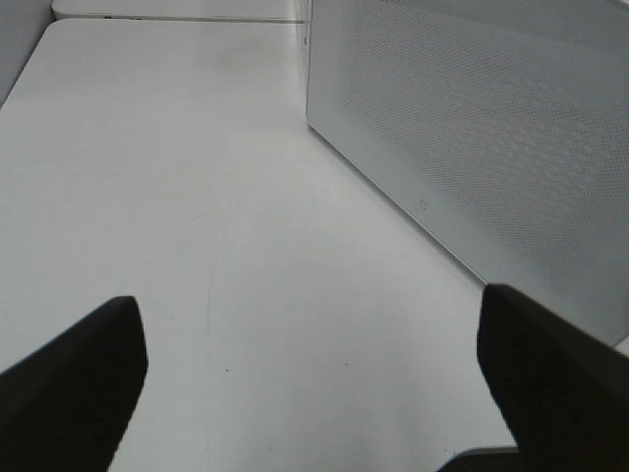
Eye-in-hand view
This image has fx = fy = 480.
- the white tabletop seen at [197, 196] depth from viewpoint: 19 in.
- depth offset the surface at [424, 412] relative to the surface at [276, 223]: -4 in.
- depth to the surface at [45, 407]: 3 in.
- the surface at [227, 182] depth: 19 in.
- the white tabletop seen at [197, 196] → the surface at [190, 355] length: 6 in.
